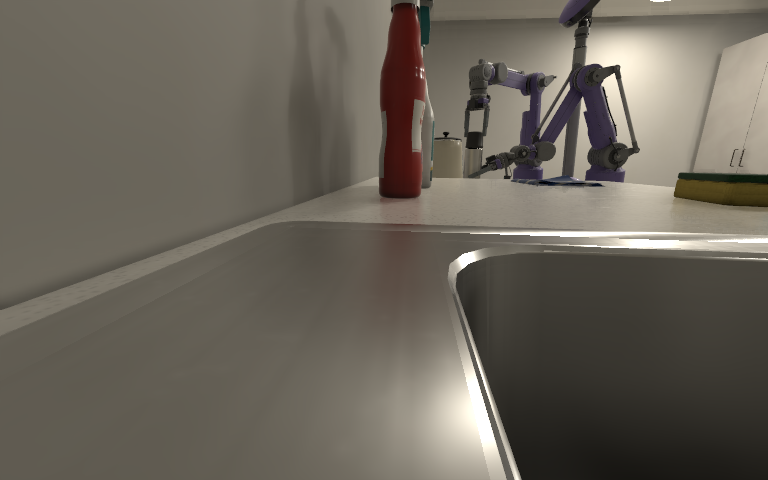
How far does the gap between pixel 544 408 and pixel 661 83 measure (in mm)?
5386

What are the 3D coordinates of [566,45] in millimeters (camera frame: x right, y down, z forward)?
(2263, -2412, 3837)

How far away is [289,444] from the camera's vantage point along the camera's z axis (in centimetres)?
4.0

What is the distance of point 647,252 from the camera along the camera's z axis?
140mm

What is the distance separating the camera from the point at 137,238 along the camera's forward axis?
0.12 meters

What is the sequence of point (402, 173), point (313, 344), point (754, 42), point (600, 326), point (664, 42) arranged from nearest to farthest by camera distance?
point (313, 344) < point (600, 326) < point (402, 173) < point (754, 42) < point (664, 42)

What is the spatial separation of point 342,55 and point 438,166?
2.353 ft

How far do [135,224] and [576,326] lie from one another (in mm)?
196

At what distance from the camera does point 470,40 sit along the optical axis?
392.0 centimetres

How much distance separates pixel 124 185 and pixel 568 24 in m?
1.79

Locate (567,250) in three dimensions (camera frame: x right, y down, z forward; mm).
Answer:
(85, 5, 143)

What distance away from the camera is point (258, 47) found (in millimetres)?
210

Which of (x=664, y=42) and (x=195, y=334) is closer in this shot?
(x=195, y=334)

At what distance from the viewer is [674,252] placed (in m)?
0.14

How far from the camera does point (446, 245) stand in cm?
14.1

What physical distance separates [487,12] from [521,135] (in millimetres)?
3043

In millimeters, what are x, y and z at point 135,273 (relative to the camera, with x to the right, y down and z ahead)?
(-86, 12, 107)

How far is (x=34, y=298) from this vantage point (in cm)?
8.7

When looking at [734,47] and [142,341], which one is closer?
[142,341]

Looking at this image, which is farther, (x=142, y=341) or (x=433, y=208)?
(x=433, y=208)

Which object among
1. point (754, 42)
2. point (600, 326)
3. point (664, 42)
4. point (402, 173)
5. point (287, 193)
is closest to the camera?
point (600, 326)

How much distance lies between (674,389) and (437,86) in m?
4.49

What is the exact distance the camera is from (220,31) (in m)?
0.17
